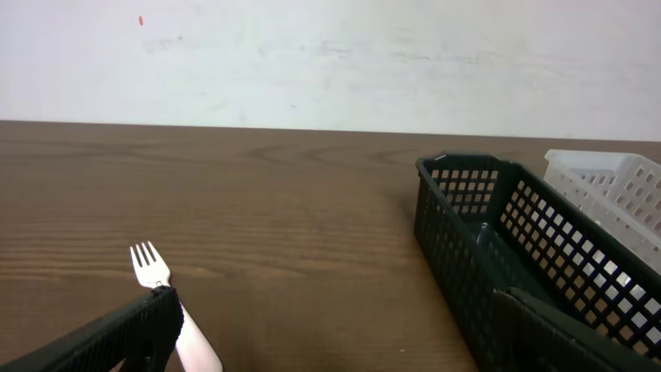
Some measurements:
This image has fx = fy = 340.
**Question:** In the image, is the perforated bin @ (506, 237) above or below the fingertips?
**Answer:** Above

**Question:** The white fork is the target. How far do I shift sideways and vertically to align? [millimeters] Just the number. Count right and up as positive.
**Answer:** -97, -145

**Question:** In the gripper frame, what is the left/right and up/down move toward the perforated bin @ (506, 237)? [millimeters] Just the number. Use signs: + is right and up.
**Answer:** 198, -147

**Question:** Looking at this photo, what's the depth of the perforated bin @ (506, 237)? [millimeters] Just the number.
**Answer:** 380

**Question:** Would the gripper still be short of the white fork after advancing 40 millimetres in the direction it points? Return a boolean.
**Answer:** True

